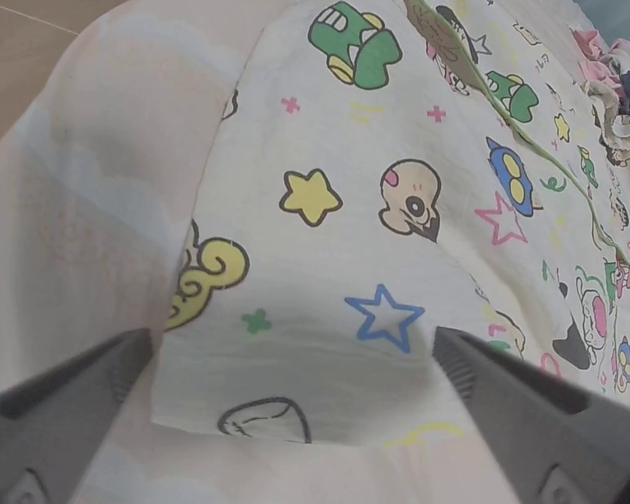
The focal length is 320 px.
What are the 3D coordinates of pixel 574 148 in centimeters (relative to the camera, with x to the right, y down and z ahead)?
(26.3, -8.8, 26.1)

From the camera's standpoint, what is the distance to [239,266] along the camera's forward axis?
100 millimetres

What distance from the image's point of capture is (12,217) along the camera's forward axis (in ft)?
0.267

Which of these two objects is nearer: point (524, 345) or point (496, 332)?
point (496, 332)

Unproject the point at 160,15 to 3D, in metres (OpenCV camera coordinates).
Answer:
(-0.076, -0.113, 0.118)

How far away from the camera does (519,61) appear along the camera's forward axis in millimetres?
235

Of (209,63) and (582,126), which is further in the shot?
(582,126)

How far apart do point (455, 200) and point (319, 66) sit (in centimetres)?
8.9

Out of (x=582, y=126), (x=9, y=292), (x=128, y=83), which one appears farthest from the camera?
(x=582, y=126)

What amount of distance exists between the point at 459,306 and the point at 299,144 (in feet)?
0.291

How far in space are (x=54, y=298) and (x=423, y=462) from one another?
14.7cm

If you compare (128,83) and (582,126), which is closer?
(128,83)

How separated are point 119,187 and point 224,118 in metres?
0.047

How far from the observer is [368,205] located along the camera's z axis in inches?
4.78

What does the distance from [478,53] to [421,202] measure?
18.4 centimetres

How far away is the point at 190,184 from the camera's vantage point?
0.338ft

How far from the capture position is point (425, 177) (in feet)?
0.465

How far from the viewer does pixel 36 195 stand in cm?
8.5

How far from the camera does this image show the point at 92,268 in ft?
0.287

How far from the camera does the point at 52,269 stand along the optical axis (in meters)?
0.083

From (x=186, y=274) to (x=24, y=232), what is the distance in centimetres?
5.7

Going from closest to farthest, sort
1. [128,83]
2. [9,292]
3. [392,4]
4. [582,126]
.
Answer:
1. [9,292]
2. [128,83]
3. [392,4]
4. [582,126]

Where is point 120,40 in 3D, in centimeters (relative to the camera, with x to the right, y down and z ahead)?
(-9.0, -9.3, 10.9)
